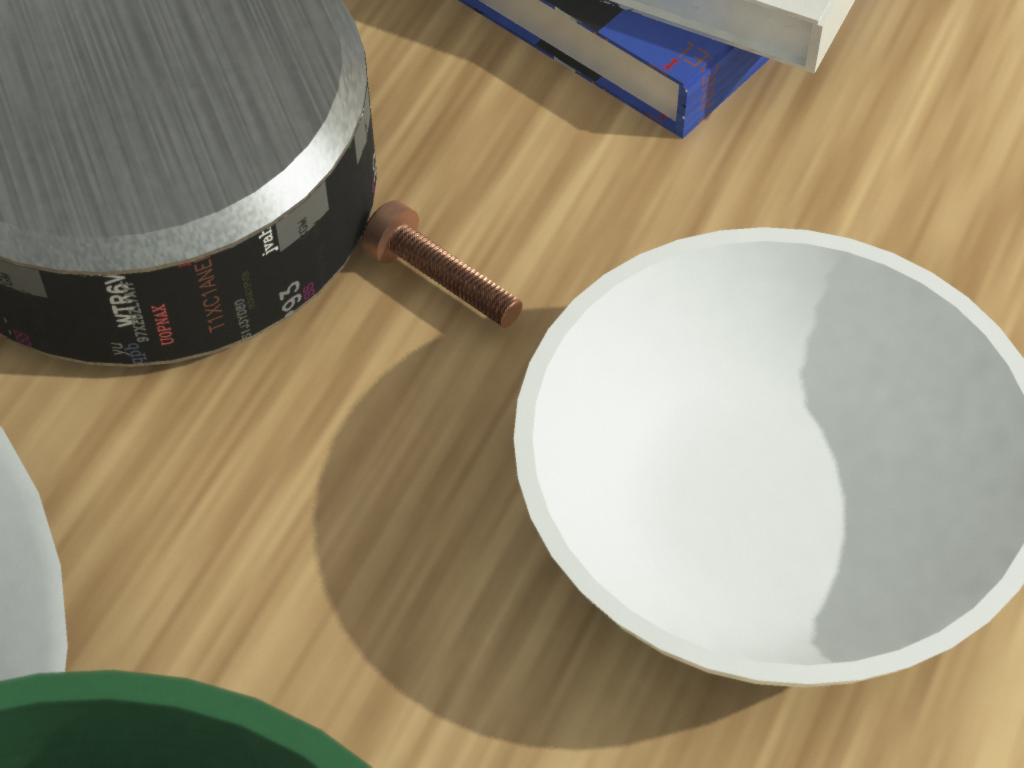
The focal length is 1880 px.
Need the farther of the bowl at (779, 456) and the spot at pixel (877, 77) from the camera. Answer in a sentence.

Given the bowl at (779, 456) and the spot at pixel (877, 77), the farther one from the lens is the spot at pixel (877, 77).

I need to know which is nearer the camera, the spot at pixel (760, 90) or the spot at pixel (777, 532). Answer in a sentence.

Between the spot at pixel (777, 532) and the spot at pixel (760, 90), the nearer to the camera turns out to be the spot at pixel (777, 532).

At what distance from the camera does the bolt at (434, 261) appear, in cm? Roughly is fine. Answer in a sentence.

Seen from the camera, the bolt at (434, 261) lies at a depth of 34 cm.

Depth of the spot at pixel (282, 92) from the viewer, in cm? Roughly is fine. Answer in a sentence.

The camera sees the spot at pixel (282, 92) at a depth of 33 cm.

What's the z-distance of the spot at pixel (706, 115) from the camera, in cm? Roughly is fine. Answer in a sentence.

The spot at pixel (706, 115) lies at roughly 37 cm from the camera.

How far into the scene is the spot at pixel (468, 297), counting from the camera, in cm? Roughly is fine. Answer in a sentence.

The spot at pixel (468, 297) lies at roughly 34 cm from the camera.

